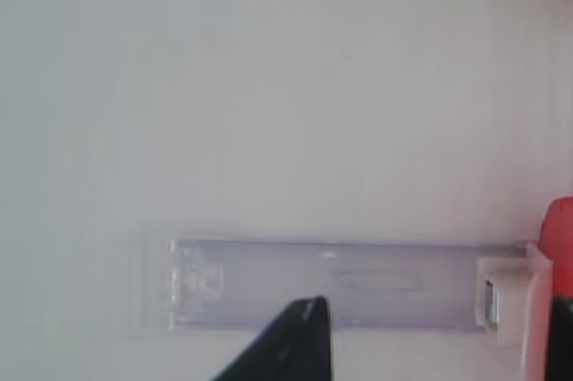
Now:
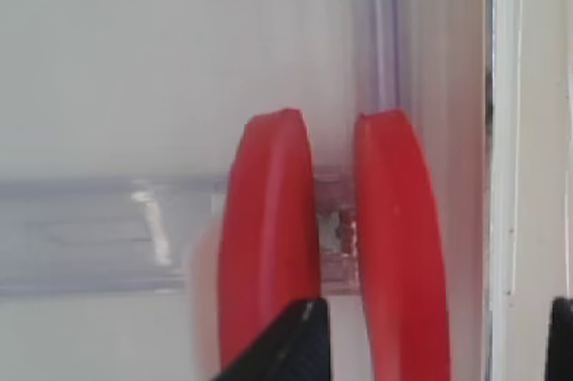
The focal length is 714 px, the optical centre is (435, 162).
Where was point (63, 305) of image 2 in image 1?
[348, 338]
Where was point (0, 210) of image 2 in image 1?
[317, 260]
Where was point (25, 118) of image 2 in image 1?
[349, 193]
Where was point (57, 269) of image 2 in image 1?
[350, 308]
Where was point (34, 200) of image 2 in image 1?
[343, 254]
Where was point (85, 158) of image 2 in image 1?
[386, 225]
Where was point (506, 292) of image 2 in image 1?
out of view
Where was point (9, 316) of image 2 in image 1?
hidden
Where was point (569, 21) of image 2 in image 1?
out of view
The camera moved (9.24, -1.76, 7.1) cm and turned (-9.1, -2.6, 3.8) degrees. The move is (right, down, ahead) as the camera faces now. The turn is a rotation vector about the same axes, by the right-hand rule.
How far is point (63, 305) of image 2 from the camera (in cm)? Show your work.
In image 1: (348, 338)
Lens distortion: small
With the camera's turn undone = (348, 338) rotated by (9.1, 2.6, -3.8) degrees = (390, 225)
Disparity in x = 390 - 63 = 327 px
Pixels from centre = 390 - 435 = -45 px
Depth = (focal length · move right - pixels from centre · move ahead) / disparity = (714 · 9.24 - (-45) · 7.1) / 327 = (6597.36 - (-319.5)) / 327 = 6916.86 / 327 = 21.2 cm
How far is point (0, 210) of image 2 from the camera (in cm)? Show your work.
In image 1: (317, 260)
Lens distortion: small
With the camera's turn undone = (317, 260) rotated by (9.1, 2.6, -3.8) degrees = (354, 152)
Disparity in x = 354 - 0 = 354 px
Pixels from centre = 354 - 435 = -81 px
Depth = (focal length · move right - pixels from centre · move ahead) / disparity = (714 · 9.24 - (-81) · 7.1) / 354 = (6597.36 - (-575.1)) / 354 = 7172.46 / 354 = 20.3 cm
